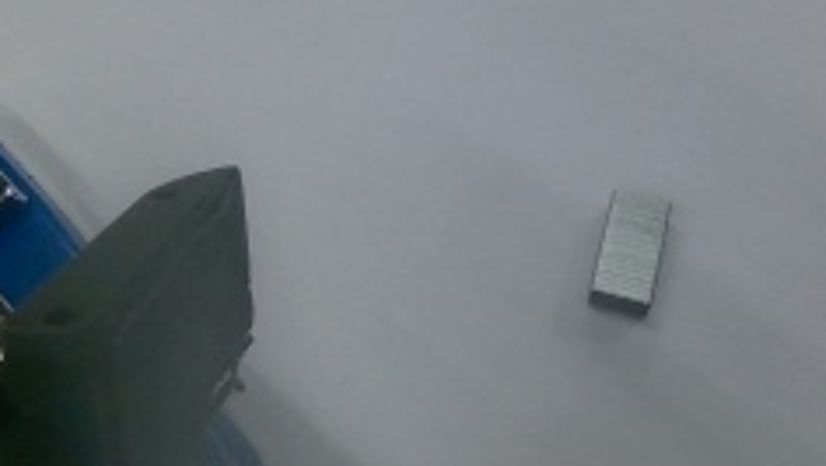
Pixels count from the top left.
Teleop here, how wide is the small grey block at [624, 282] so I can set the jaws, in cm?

1.1 cm

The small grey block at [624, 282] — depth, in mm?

156 mm

